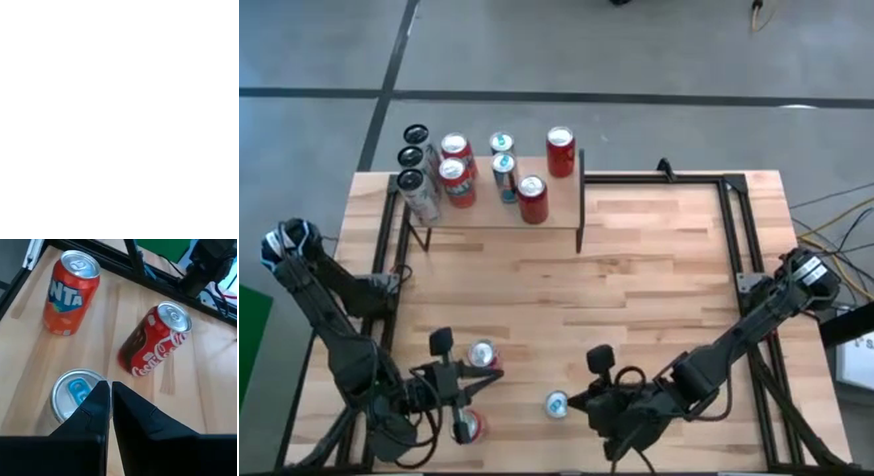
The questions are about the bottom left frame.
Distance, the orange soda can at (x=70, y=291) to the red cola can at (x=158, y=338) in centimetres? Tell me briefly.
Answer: Just about 13.1 centimeters.
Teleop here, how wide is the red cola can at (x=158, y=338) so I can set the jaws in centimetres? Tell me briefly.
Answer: About 6.0 centimeters, judging by the image.
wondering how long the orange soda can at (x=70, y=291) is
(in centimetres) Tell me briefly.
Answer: Maybe 12.7 centimeters.
